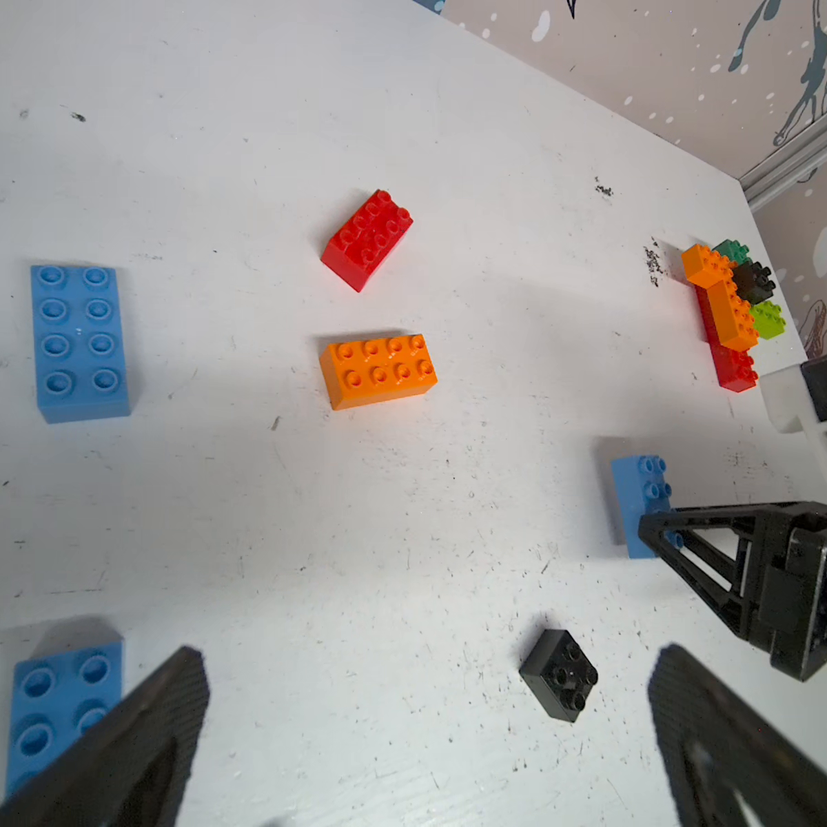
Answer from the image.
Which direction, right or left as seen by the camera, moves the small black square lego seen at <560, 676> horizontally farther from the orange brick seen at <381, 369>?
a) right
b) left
a
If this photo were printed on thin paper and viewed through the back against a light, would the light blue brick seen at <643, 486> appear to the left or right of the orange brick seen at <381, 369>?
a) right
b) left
b
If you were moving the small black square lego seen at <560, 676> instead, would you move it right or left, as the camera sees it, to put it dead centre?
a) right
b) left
b
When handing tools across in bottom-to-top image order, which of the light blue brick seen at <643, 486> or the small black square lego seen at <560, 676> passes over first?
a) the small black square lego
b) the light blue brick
a
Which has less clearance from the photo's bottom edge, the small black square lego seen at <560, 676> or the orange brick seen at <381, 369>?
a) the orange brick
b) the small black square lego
b
